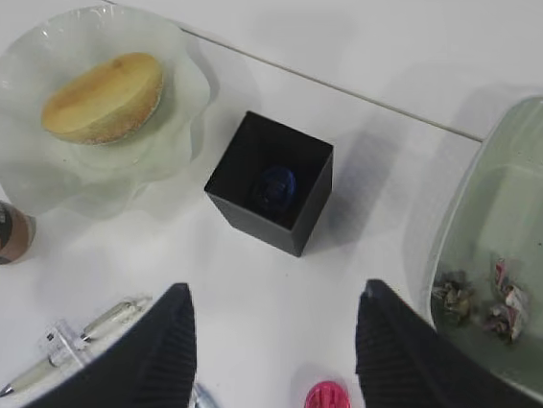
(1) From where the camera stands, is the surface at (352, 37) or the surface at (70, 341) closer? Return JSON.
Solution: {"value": "surface at (70, 341)"}
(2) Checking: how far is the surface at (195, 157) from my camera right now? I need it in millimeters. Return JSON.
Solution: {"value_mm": 467}
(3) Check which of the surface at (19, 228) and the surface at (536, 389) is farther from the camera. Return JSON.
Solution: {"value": "surface at (19, 228)"}
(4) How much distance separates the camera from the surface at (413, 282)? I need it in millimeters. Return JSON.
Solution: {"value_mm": 410}
